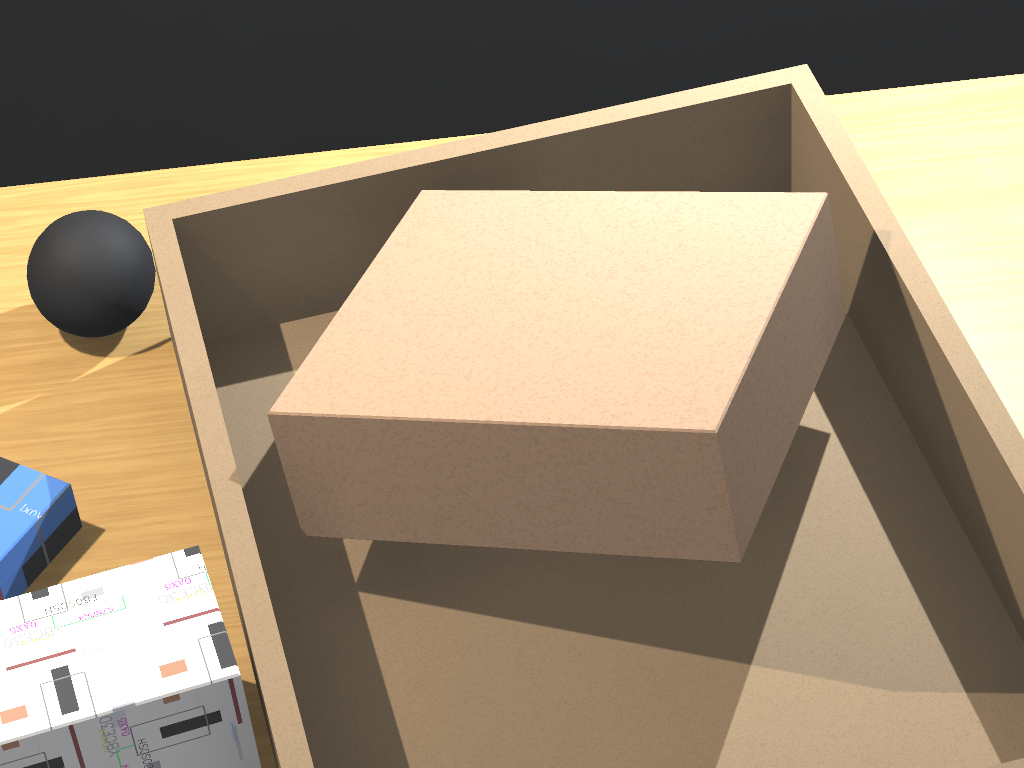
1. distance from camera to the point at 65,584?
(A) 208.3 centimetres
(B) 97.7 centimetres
(B) 97.7 centimetres
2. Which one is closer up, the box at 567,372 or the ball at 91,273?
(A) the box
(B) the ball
(A) the box
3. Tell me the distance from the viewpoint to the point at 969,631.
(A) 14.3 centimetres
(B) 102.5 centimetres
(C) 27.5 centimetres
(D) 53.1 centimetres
(B) 102.5 centimetres
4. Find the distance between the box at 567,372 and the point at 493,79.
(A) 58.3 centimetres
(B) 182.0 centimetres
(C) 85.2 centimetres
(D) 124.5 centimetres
(A) 58.3 centimetres
